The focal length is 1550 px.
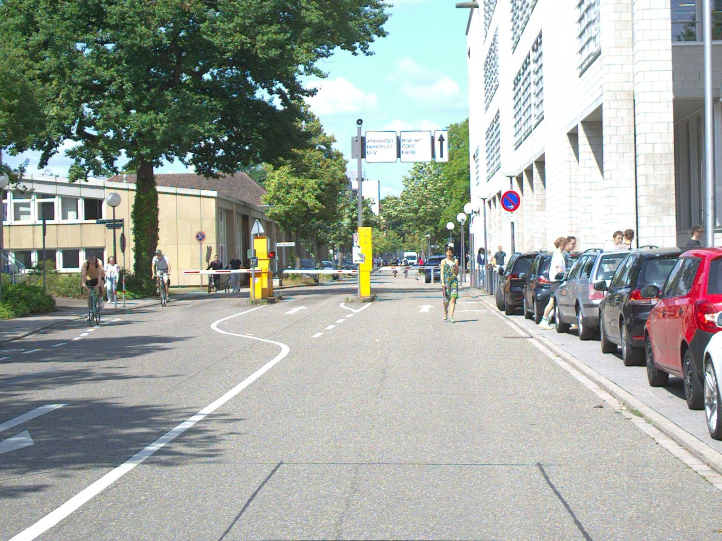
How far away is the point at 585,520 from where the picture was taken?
9092 millimetres

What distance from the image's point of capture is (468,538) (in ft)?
27.8

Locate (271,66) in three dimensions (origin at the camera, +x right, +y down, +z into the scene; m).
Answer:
(-3.41, -7.70, 58.68)

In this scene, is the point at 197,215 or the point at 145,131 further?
the point at 197,215

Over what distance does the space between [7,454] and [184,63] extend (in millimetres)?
50719

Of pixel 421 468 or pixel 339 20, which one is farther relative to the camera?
pixel 339 20

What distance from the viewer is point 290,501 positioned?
980cm

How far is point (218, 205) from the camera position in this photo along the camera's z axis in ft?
259

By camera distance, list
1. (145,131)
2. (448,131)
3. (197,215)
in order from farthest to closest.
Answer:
(197,215) > (145,131) > (448,131)

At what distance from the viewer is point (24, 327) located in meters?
36.2

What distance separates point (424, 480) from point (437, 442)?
2.20 m

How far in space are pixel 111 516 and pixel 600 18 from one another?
31773 millimetres

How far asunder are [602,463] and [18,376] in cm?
1199

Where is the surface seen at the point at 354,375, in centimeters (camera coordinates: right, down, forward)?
(-8, 133, 1970)

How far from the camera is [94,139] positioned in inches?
2270

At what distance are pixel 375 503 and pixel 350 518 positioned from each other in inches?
17.7

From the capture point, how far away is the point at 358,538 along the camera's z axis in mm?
8537

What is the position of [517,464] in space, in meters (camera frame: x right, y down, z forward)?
(1.15, 1.42, 11.38)

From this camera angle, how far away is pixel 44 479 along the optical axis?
10.9 meters

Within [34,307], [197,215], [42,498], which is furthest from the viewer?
[197,215]

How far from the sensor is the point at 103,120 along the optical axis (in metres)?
55.1

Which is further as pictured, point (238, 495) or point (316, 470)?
point (316, 470)

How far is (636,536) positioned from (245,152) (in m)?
58.6
